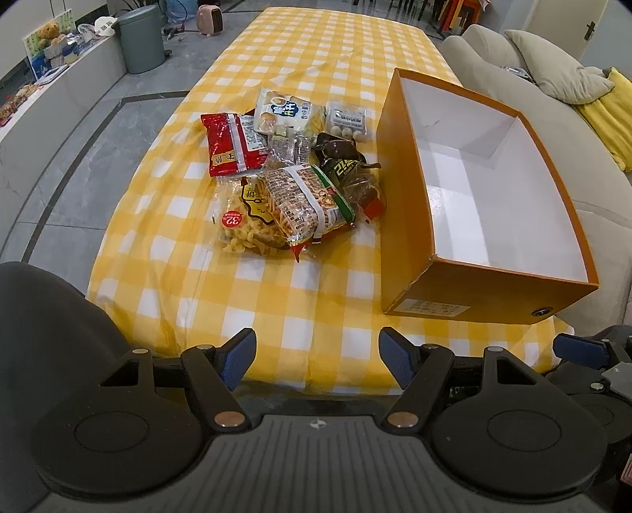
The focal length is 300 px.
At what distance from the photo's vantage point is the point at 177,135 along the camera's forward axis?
0.369 meters

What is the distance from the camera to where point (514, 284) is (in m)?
0.203

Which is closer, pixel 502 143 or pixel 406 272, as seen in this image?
pixel 406 272

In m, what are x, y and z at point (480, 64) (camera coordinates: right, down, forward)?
(0.603, -0.734, 0.779)

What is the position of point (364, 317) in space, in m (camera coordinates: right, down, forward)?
(0.047, 0.054, 0.284)

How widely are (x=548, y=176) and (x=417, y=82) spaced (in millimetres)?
218

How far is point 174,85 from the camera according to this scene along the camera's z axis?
115.1 centimetres

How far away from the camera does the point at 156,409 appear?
0.057m

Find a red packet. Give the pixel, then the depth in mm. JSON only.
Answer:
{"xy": [231, 144], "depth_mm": 336}

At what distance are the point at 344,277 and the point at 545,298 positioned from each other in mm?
210

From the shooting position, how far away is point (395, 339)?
4.85 inches

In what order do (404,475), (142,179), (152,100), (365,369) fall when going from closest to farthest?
(404,475) → (365,369) → (142,179) → (152,100)

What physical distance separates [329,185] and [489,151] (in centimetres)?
31.4

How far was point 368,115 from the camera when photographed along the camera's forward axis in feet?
1.445

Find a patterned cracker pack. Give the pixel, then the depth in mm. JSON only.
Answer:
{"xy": [304, 201], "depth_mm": 276}

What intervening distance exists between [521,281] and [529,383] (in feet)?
0.547

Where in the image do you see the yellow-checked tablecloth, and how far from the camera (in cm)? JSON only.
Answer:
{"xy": [276, 300], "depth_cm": 28.4}

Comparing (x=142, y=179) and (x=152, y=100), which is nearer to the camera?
(x=142, y=179)

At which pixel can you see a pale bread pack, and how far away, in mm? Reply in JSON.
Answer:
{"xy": [276, 108], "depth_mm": 365}

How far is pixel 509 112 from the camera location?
0.338m

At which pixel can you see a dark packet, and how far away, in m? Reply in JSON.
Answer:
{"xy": [341, 158], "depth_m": 0.350}

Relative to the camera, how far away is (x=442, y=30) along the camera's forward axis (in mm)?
2030
